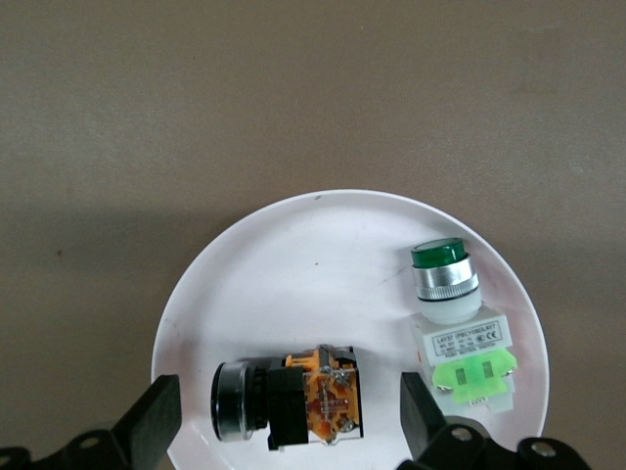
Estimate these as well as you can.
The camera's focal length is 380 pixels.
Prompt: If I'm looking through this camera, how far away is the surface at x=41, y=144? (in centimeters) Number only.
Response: 18.7

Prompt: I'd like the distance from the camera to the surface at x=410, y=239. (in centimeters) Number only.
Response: 18.2

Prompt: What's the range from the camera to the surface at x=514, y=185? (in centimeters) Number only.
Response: 18.3

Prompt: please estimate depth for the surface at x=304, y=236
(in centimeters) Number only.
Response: 18.4

